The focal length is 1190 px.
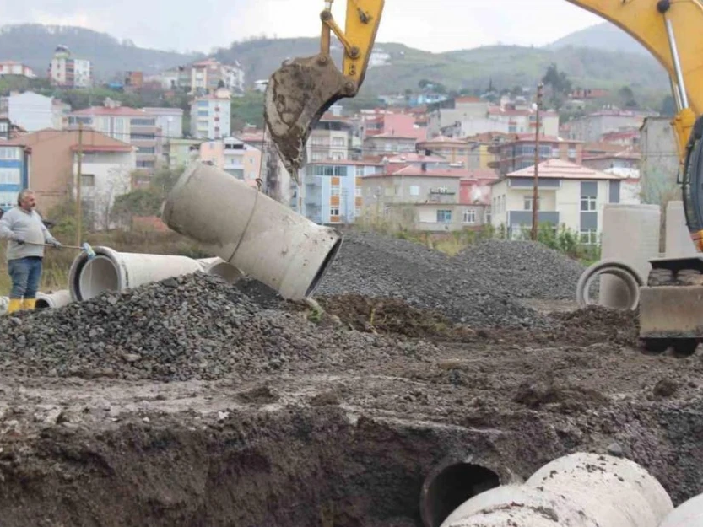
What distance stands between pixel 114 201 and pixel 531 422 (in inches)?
2055

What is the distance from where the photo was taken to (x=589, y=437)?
22.3ft

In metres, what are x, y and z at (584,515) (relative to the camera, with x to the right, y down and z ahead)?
(1.02, 1.11, 5.24)

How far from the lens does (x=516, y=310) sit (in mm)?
14192

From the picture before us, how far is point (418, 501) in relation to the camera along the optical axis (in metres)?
6.76

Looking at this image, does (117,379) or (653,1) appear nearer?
(117,379)

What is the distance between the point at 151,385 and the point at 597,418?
2992 millimetres

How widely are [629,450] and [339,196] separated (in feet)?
233

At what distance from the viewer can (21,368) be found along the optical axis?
8338 mm

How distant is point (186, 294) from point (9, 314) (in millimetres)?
1445

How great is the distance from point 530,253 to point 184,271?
12.5 metres

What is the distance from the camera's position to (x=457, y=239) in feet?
115

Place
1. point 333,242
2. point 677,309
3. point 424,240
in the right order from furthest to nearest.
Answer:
point 424,240 > point 333,242 > point 677,309

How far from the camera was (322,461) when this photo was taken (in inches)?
265

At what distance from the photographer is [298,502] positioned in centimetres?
661

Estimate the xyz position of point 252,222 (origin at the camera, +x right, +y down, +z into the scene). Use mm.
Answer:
(-952, -399, 11466)

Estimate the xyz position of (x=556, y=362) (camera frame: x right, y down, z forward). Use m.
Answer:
(1.67, 0.81, 9.68)

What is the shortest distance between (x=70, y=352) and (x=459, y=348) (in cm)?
395

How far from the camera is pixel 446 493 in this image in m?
6.75

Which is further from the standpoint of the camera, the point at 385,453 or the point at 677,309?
the point at 677,309

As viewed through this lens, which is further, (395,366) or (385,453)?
(395,366)

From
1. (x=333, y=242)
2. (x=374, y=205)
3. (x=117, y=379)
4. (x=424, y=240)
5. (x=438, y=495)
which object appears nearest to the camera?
(x=438, y=495)

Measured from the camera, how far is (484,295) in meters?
15.7
